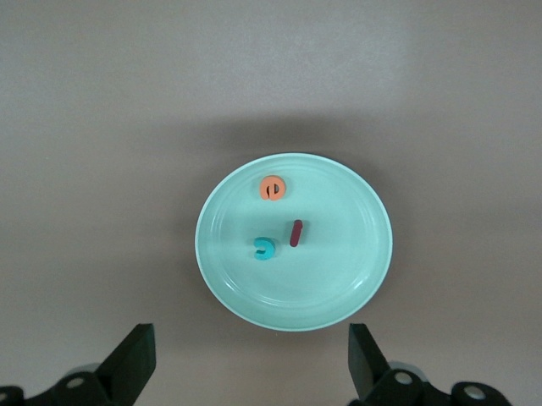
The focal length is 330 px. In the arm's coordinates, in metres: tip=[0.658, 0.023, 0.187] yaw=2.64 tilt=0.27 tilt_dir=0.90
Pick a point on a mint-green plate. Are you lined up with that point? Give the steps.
Mint-green plate: pixel (317, 282)
Where the gripper would land: (271, 205)
Error right in the picture ≈ 0.049 m
Error up in the picture ≈ -0.091 m
Picture right, in the arm's axes = (cos(yaw), sin(yaw)) = (cos(2.64), sin(2.64)) = (-0.877, 0.481)
Picture up, in the arm's axes = (-sin(yaw), cos(yaw)) = (-0.481, -0.877)
Move = error right × picture right + error up × picture up = 0.049 × (-0.877, 0.481) + (-0.091) × (-0.481, -0.877) = (0.001, 0.103) m
Goal = tip + move = (0.658, 0.023) + (0.001, 0.103) = (0.659, 0.126) m
Distance to move = √(0.001² + 0.103²) = 0.103 m
Lined up (within 0.02 m)? 0.103 ≥ 0.02, so no
